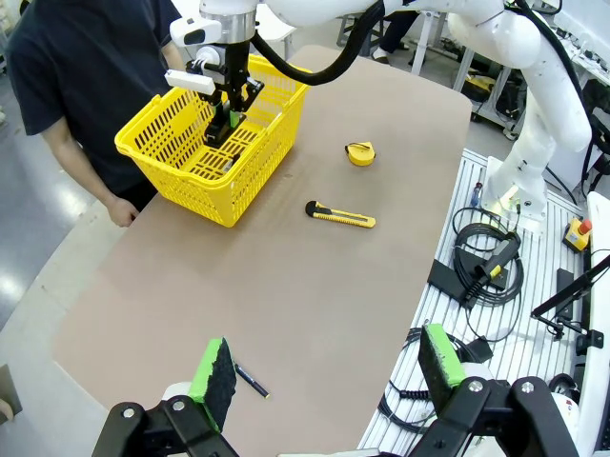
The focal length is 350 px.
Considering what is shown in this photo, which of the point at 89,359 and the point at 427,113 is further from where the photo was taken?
the point at 427,113

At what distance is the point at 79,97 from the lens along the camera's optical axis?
24.37 inches

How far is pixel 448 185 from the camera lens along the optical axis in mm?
764

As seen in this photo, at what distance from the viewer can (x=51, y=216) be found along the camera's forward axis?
5.624 feet

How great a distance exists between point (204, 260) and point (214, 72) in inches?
13.62

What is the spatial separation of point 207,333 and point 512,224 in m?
0.836

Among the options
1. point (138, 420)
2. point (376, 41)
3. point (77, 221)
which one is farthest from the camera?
point (376, 41)

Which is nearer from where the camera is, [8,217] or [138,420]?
[138,420]

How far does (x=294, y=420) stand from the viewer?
1.641 feet

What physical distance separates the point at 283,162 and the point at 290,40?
908mm

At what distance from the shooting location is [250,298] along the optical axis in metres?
0.608

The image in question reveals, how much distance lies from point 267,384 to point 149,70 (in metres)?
0.751

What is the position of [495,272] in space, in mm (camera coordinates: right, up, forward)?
(470, -100, 755)

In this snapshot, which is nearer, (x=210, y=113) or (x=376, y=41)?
(x=210, y=113)

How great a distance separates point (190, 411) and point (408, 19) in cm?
283.9

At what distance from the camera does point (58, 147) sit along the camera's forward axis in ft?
2.189

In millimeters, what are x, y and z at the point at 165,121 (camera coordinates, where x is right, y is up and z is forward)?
(-281, 226, 641)

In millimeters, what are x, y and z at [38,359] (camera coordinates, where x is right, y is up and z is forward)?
(-1332, -641, 1283)

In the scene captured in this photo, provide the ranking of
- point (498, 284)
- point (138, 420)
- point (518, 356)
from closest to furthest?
point (138, 420), point (518, 356), point (498, 284)

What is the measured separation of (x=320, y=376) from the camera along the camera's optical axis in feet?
1.772

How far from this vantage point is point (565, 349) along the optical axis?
68.3cm

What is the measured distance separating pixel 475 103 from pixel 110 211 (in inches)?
94.26

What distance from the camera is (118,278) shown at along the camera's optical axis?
0.616m
